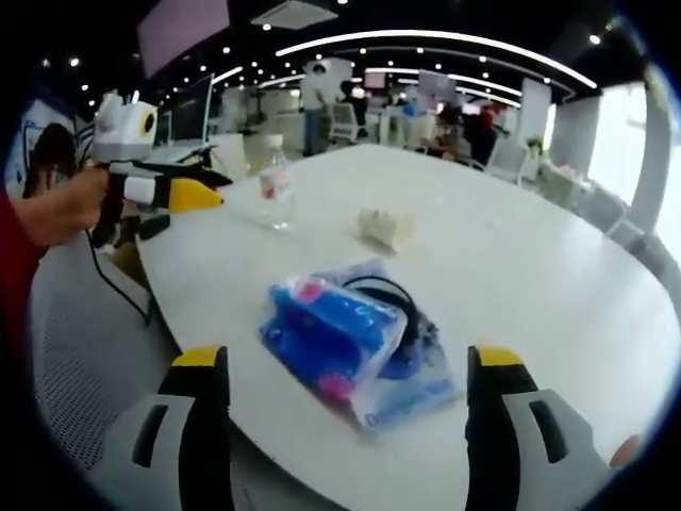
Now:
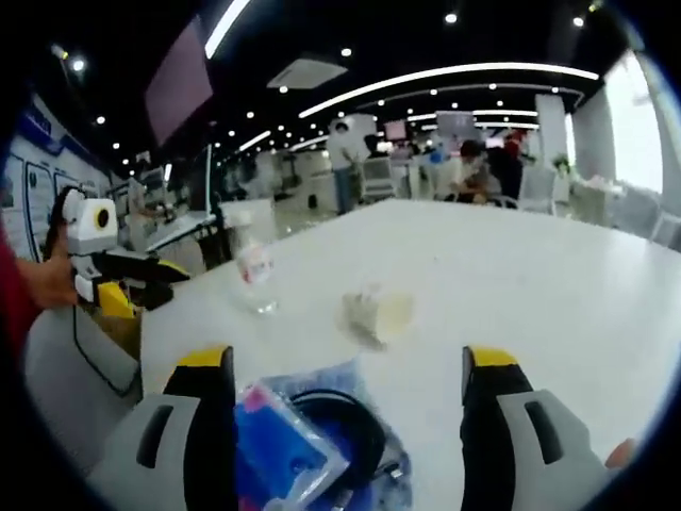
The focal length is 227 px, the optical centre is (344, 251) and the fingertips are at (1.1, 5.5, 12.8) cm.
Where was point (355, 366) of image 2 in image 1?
[381, 263]
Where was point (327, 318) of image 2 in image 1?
[341, 232]
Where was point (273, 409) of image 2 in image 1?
[335, 292]
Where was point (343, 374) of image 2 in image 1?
[373, 268]
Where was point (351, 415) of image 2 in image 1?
[395, 294]
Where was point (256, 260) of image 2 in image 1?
[282, 178]
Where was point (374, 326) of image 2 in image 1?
[391, 237]
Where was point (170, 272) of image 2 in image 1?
[215, 177]
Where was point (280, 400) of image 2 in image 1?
[336, 286]
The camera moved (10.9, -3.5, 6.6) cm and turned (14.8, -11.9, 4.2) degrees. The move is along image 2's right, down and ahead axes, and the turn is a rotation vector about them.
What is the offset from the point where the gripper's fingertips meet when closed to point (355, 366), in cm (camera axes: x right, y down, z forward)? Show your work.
Match in image 1: (381, 263)
Lens distortion: small
Corrected for the turn = (381, 263) rotated by (-14.8, 11.9, -4.2) degrees = (438, 322)
Parallax in x = 438 - 355 = 83 px
Pixels from centre = 438 - 344 = 94 px
Depth = (focal length * move right - pixels from centre * move ahead) / parallax = (227 * 10.9 - 94 * 6.6) / 83 = (2474.3 - 620.4) / 83 = 1853.9 / 83 = 22.3 cm
Right of the camera ≈ 1.2 cm
Down from the camera ≈ 12.5 cm
From the fingertips = (right, down, depth) - fingertips = (1.2, 12.5, 22.3) - (1.1, 5.5, 12.8) = (0.1, 7.0, 9.5) cm
Would closing now pinch that exact spot? no
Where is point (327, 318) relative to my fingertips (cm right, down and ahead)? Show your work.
Match in image 1: (341, 232)
Lens distortion: small
Corrected for the turn = (341, 232) rotated by (-14.8, 11.9, -4.2) degrees = (390, 290)
Parallax in x = 390 - 327 = 63 px
Pixels from centre = 390 - 344 = 46 px
Depth = (focal length * move right - pixels from centre * move ahead) / parallax = (227 * 10.9 - 46 * 6.6) / 63 = (2474.3 - 303.6) / 63 = 2170.7 / 63 = 34.5 cm
Right of the camera ≈ -2.8 cm
Down from the camera ≈ 10.6 cm
From the fingertips = (right, down, depth) - fingertips = (-2.8, 10.6, 34.5) - (1.1, 5.5, 12.8) = (-3.9, 5.1, 21.7) cm
Would closing now pinch that exact spot? no
